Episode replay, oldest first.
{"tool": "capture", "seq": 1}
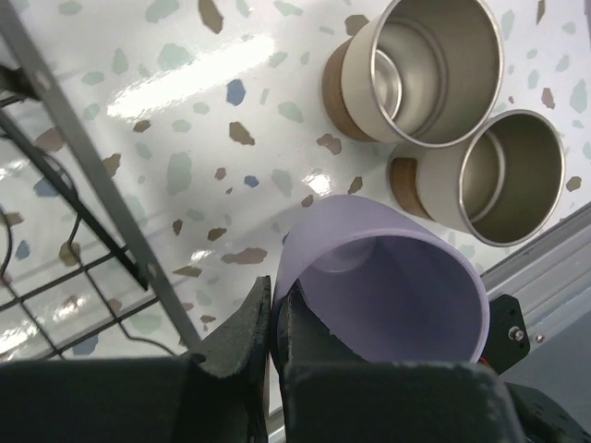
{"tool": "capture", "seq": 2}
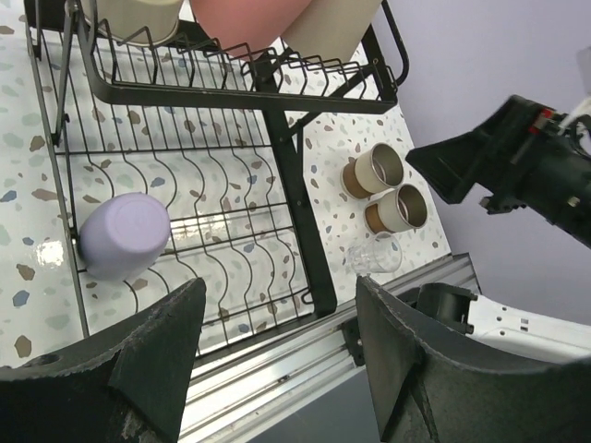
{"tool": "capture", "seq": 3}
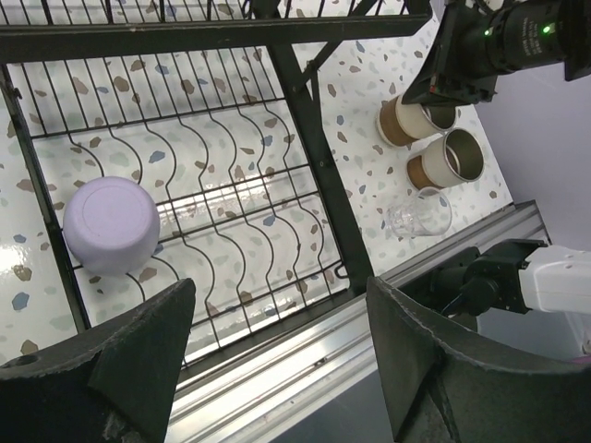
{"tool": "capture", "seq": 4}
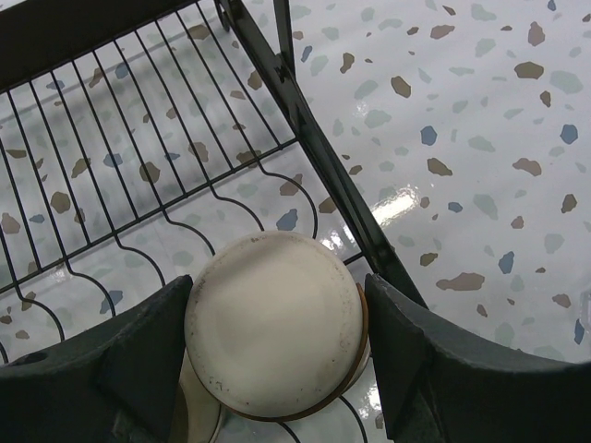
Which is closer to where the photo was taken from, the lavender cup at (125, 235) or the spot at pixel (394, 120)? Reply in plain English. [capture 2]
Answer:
The lavender cup at (125, 235), I think.
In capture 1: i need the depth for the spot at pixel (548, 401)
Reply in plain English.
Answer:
Approximately 262 millimetres.
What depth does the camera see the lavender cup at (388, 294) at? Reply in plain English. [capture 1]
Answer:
The camera is 182 millimetres from the lavender cup at (388, 294).
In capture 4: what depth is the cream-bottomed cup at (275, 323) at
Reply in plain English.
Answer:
The depth is 125 millimetres.
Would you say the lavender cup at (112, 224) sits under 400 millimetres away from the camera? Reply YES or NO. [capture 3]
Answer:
YES.
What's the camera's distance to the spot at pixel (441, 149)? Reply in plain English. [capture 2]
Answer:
I'd estimate 332 millimetres.
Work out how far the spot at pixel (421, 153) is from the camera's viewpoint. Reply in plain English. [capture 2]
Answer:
I'd estimate 349 millimetres.
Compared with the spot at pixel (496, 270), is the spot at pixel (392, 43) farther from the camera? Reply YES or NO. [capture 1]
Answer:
NO.
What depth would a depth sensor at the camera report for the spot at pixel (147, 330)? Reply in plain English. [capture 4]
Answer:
Around 99 millimetres.
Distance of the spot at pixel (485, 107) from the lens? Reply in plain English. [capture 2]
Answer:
That's 704 millimetres.
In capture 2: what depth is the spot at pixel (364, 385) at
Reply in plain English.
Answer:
That's 544 millimetres.
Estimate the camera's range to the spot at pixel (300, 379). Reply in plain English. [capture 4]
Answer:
About 119 millimetres from the camera.
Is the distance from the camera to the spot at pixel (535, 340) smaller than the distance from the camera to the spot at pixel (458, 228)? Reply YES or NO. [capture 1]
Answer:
NO.
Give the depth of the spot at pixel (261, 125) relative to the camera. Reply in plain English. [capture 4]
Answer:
It's about 275 millimetres away.
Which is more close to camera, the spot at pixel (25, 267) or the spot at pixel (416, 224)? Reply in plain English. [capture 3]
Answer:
The spot at pixel (25, 267) is closest.
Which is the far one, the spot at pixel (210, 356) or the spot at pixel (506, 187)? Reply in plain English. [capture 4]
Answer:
The spot at pixel (506, 187) is further away.
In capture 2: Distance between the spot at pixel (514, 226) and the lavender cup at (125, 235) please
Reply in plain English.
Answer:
My estimate is 695 millimetres.
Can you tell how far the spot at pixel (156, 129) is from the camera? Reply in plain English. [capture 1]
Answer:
It's 217 millimetres away.
